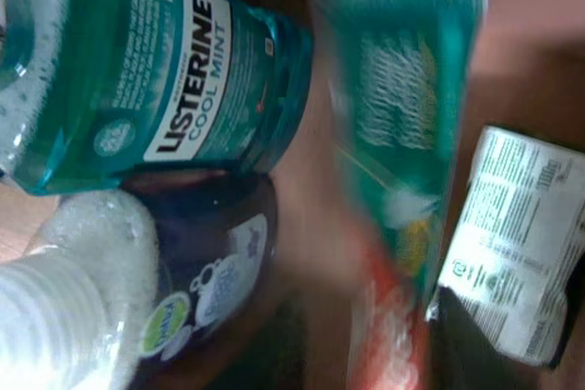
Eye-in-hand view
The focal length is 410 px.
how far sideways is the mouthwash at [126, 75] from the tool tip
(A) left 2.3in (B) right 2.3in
A
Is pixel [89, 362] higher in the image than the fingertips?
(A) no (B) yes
A
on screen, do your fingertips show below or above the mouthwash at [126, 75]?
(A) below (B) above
A
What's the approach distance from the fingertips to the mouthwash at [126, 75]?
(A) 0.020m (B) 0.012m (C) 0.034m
C
